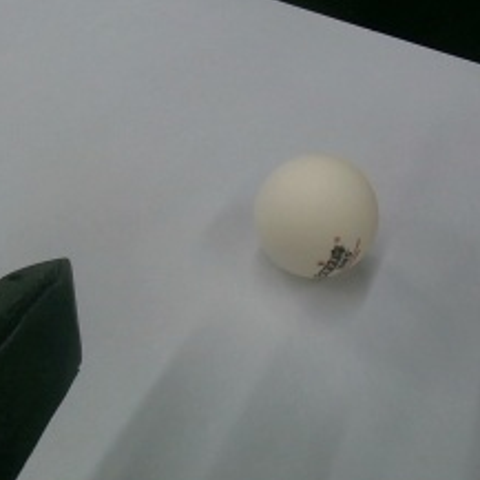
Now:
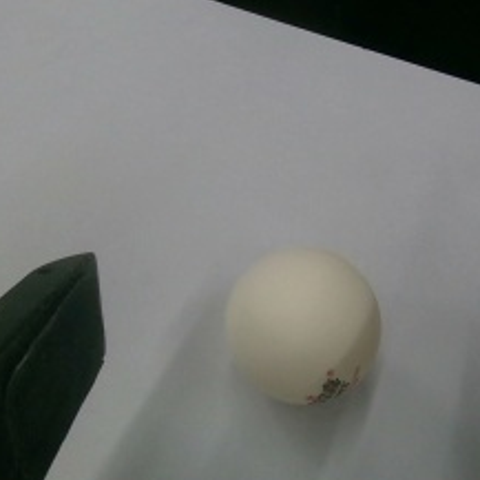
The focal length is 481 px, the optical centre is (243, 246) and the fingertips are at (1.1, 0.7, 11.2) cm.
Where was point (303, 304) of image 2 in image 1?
[317, 186]
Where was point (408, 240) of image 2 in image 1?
[406, 178]
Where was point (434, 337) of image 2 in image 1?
[426, 248]
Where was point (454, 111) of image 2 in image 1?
[452, 84]
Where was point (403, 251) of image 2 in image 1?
[402, 186]
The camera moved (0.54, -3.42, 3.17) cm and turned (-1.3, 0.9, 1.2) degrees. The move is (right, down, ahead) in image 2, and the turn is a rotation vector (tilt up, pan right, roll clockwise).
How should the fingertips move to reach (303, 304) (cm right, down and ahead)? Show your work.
Match in image 1: (317, 186)
Lens distortion: small
With the camera's turn undone = (317, 186) rotated by (1.3, -0.9, -1.2) degrees = (308, 174)
Shift in y = 174 - 304 = -130 px
Pixels from centre = 174 - 246 = -72 px
Depth = (focal length · move down - pixels from centre · move ahead) / shift = (481 · (-3.42) - (-72) · 3.17) / (-130) = (-1645.02 - (-228.24)) / (-130) = -1416.78 / (-130) = 10.9 cm
Right of the camera = (x - centre x) · depth / focal length = (303 - 243) · 10.9 / 481 = 1.4 cm
Down from the camera = (y - centre y) · depth / focal length = (304 - 246) · 10.9 / 481 = 1.3 cm
From the fingertips = (right, down, depth) - fingertips = (1.4, 1.3, 10.9) - (1.1, 0.7, 11.2) = (0.3, 0.6, -0.3) cm
Would the fingertips close on that exact spot? yes
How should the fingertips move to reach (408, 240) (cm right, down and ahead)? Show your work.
Match in image 1: (406, 178)
Lens distortion: small
With the camera's turn undone = (406, 178) rotated by (1.3, -0.9, -1.2) degrees = (397, 164)
Shift in y = 164 - 240 = -76 px
Pixels from centre = 164 - 246 = -82 px
Depth = (focal length · move down - pixels from centre · move ahead) / shift = (481 · (-3.42) - (-82) · 3.17) / (-76) = (-1645.02 - (-259.94)) / (-76) = -1385.08 / (-76) = 18.2 cm
Right of the camera = (x - centre x) · depth / focal length = (408 - 243) · 18.2 / 481 = 6.2 cm
Down from the camera = (y - centre y) · depth / focal length = (240 - 246) · 18.2 / 481 = -0.2 cm
From the fingertips = (right, down, depth) - fingertips = (6.2, -0.2, 18.2) - (1.1, 0.7, 11.2) = (5.1, -0.9, 7.0) cm
Would the fingertips close on that exact spot? no
